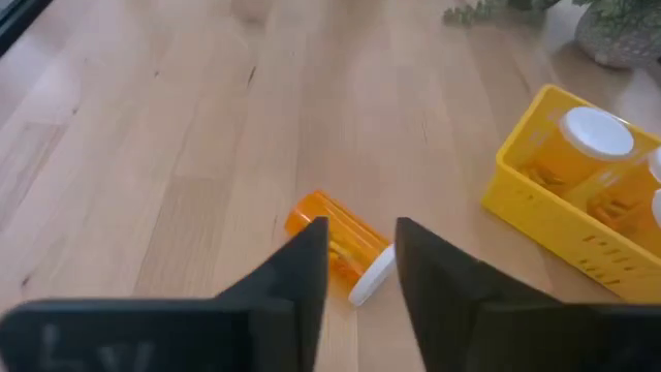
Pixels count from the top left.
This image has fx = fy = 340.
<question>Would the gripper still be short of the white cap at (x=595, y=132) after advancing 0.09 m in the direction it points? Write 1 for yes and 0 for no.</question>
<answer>1</answer>
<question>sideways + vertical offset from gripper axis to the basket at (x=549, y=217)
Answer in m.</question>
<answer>right: 0.136, down: 0.042</answer>
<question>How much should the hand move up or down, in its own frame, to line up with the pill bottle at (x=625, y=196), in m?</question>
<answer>down: 0.036</answer>
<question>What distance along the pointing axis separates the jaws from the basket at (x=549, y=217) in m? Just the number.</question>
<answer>0.105</answer>
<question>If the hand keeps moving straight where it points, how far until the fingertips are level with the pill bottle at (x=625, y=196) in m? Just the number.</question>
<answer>0.127</answer>
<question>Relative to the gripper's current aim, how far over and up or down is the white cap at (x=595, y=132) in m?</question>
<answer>right: 0.169, up: 0.010</answer>
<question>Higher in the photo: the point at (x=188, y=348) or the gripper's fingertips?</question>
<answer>the gripper's fingertips</answer>
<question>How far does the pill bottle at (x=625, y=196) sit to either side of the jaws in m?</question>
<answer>right: 0.203</answer>
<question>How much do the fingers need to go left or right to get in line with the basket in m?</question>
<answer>right: 0.136</answer>
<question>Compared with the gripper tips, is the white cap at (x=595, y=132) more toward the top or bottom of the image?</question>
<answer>top</answer>
